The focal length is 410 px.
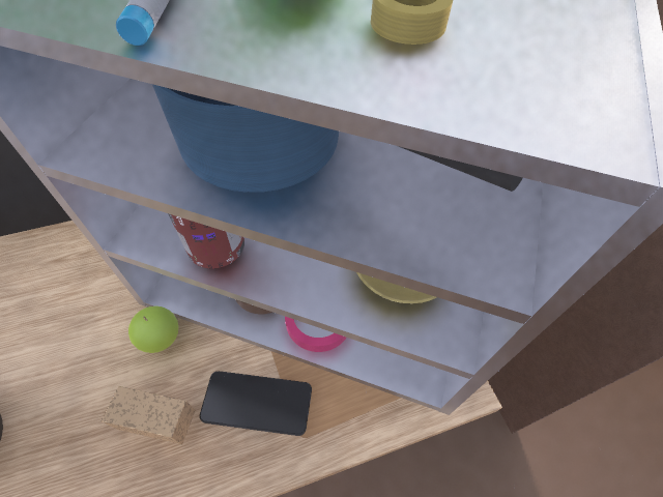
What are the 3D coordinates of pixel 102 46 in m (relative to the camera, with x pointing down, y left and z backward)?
(-0.126, 0.143, -0.258)

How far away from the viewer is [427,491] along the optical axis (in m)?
1.149

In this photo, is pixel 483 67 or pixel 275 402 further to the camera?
pixel 275 402

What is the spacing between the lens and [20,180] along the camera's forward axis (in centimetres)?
79.7

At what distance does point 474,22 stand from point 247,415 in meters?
0.516

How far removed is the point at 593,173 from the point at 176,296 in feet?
1.938

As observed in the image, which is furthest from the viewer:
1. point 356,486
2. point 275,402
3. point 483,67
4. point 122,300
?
point 356,486

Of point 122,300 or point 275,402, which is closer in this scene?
point 275,402

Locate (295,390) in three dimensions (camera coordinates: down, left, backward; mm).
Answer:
(199, 50, -580)

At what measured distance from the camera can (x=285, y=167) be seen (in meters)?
0.369

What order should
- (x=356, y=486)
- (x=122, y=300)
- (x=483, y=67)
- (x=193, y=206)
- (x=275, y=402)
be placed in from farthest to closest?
(x=356, y=486) > (x=122, y=300) > (x=275, y=402) > (x=193, y=206) > (x=483, y=67)

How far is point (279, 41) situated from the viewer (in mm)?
266

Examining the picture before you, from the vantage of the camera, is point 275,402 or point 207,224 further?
point 275,402

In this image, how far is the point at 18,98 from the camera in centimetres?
36.4

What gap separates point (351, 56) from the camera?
0.258 meters

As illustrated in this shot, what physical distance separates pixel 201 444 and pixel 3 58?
47.4 centimetres

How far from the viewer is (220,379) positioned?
586 mm

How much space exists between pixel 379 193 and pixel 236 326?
0.345 m

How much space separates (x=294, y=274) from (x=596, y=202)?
1.079 feet

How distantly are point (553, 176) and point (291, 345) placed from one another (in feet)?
1.531

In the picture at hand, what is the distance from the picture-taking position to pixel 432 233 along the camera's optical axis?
365mm

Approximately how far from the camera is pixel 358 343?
0.614m

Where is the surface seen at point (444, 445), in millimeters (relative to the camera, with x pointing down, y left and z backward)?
(579, -333, -1215)
